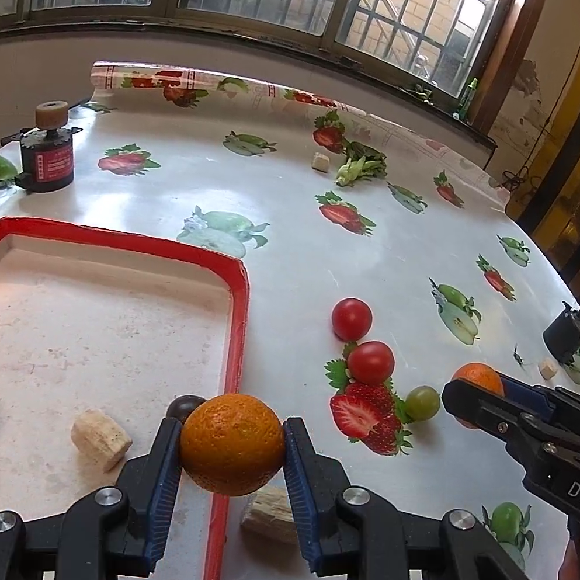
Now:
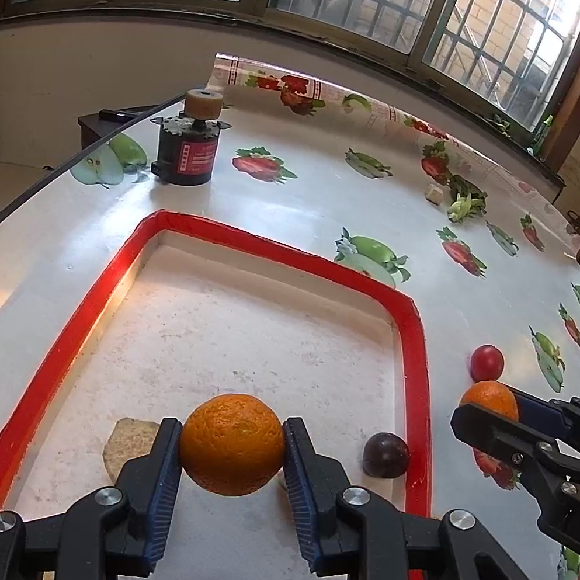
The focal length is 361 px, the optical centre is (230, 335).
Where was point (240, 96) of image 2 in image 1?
[124, 99]
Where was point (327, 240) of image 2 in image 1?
[175, 220]
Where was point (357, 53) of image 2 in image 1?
[267, 41]
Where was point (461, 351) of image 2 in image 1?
[322, 309]
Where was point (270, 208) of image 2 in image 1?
[121, 199]
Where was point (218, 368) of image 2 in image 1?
[36, 348]
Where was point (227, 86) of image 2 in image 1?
[108, 91]
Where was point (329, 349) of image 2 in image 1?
[149, 321]
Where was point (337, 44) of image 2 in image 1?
[247, 35]
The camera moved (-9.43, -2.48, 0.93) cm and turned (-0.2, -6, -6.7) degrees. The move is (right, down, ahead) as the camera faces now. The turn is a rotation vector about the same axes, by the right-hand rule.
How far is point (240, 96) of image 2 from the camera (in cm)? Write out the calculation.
Match in image 1: (124, 99)
Lens distortion: too large to triangulate
Depth by eye ≈ 48.5 cm
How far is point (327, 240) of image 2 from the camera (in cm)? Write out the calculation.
Match in image 1: (175, 220)
Lens distortion: too large to triangulate
Depth by eye ≈ 31.7 cm
